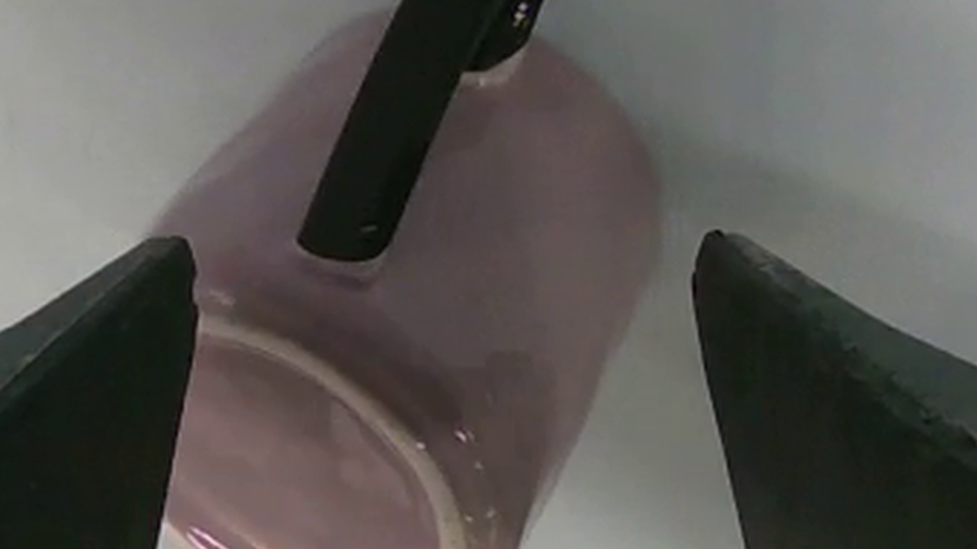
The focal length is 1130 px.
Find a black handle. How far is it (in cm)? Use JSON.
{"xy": [469, 12], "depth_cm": 17.5}
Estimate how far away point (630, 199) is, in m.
0.212
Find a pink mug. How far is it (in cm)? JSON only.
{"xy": [423, 237], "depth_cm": 17.4}
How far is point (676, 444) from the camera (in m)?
0.261
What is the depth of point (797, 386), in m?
0.105
